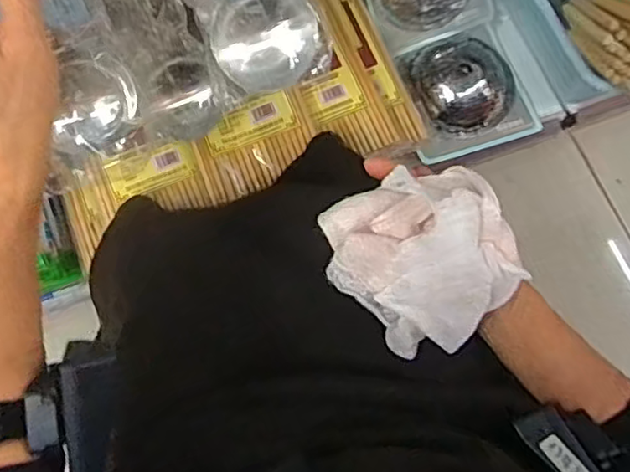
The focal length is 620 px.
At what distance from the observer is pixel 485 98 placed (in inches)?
32.08

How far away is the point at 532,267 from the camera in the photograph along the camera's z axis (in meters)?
1.044

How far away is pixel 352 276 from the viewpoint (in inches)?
16.89

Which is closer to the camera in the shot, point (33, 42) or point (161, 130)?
point (33, 42)

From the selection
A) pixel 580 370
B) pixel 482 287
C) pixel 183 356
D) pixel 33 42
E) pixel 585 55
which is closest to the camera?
pixel 33 42

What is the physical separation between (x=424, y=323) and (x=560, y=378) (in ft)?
0.345

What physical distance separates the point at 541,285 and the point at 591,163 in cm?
21.3

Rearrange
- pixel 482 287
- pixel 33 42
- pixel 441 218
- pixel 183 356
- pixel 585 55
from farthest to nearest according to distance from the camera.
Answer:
pixel 585 55
pixel 183 356
pixel 482 287
pixel 441 218
pixel 33 42

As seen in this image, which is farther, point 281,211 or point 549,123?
point 549,123

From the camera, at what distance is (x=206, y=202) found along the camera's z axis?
678mm

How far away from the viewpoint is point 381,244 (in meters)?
0.416

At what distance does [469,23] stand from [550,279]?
42.5 centimetres

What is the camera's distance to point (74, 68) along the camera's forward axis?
18.24 inches

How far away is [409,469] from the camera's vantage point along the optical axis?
455 millimetres

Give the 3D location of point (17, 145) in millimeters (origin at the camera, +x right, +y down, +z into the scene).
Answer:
(-145, -44, 283)

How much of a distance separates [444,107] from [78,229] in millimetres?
486

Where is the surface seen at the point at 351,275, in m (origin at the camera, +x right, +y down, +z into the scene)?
(0.023, 0.025, 0.429)

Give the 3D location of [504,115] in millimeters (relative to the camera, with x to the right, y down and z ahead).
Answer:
(244, -160, 830)

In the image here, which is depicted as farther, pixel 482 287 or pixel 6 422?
pixel 482 287

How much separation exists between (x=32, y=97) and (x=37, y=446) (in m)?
0.177

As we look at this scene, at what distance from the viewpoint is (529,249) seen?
1033 mm

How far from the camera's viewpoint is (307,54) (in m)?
0.545

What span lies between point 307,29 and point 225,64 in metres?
0.079
